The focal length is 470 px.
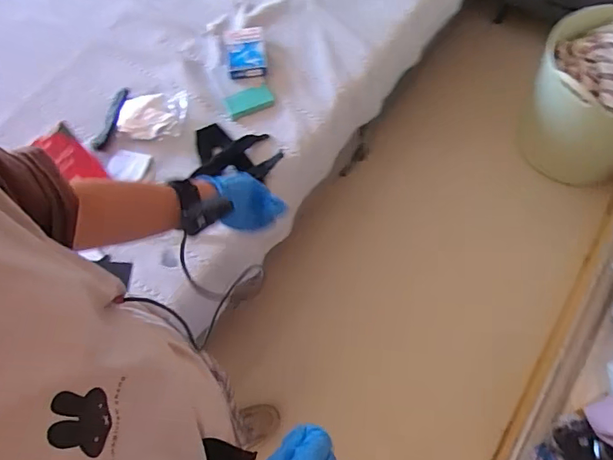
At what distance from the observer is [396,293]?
64.74 inches

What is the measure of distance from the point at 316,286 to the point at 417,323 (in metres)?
0.369

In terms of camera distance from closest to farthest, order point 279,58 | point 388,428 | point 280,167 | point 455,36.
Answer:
point 280,167 < point 279,58 < point 388,428 < point 455,36

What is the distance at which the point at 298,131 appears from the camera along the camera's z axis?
3.921ft

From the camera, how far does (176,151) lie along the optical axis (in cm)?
117.2

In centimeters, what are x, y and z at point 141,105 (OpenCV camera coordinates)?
(-41.0, -31.1, 117.4)

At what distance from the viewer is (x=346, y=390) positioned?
5.107ft

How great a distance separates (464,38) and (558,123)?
27.11 inches

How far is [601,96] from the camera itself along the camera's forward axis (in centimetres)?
131.6

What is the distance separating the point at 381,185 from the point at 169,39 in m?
0.833

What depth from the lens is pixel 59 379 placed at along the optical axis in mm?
266

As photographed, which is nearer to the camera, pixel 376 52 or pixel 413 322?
pixel 376 52

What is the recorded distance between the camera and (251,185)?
0.709 m

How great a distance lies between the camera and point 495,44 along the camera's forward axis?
1843 mm

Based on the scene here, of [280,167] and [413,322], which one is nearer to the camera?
[280,167]

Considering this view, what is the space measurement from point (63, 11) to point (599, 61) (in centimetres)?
157.7

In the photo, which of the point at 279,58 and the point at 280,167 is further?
the point at 279,58

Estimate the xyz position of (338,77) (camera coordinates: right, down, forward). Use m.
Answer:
(0.086, -0.406, 1.252)

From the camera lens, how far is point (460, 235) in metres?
1.612

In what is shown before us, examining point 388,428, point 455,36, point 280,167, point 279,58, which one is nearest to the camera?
point 280,167

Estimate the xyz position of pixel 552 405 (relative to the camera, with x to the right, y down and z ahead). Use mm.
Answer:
(655, 466, 1254)

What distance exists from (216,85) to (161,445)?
1025 millimetres

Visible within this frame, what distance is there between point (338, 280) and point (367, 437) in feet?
1.677
